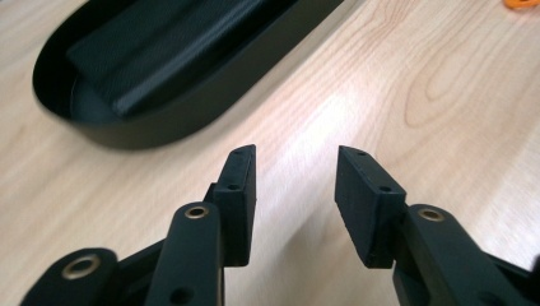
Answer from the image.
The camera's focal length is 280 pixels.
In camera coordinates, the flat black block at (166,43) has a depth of 7.4 in.
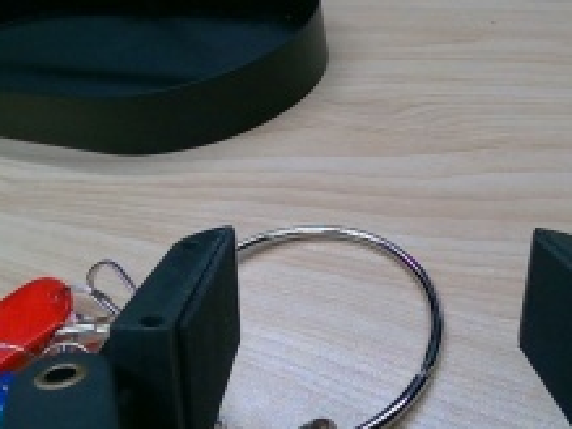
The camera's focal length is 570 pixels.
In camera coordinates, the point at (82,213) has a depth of 9.5 in.
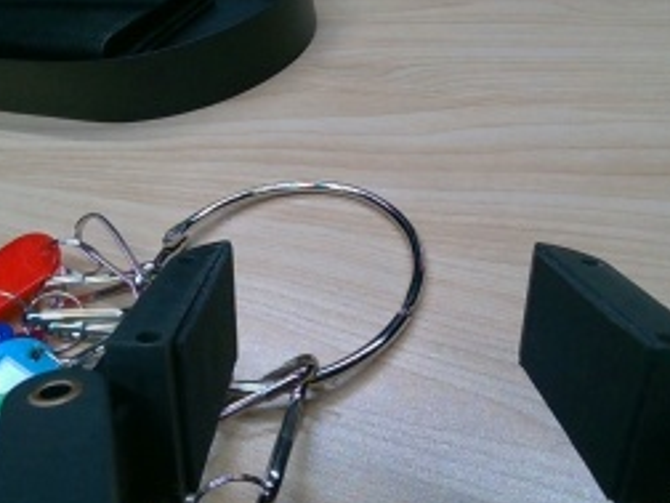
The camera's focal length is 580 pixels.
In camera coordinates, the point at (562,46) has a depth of 10.0 in.
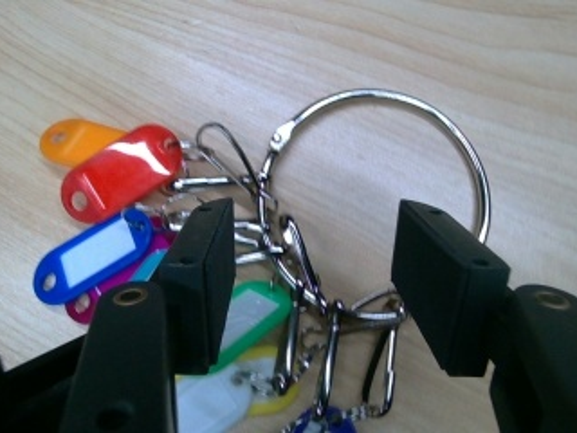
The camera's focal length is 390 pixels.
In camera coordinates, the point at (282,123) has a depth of 6.1 in.
